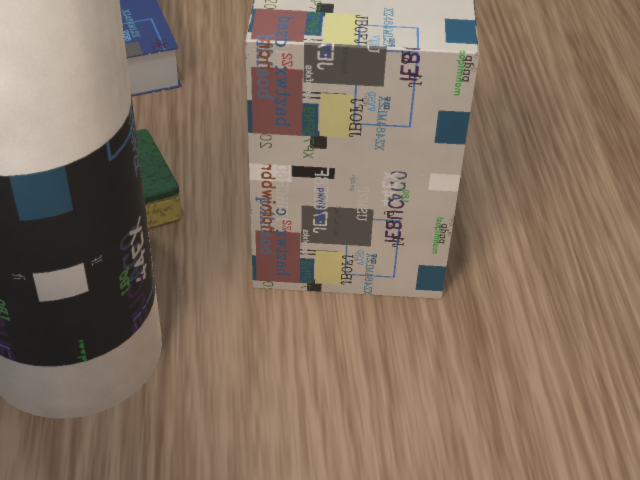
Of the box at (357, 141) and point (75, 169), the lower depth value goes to point (75, 169).
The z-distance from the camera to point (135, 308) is 0.488 m.
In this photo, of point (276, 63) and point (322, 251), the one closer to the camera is point (276, 63).
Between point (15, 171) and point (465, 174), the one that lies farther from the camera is point (465, 174).
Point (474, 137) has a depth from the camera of 0.670 m.
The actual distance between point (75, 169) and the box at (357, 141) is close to 0.143 m.
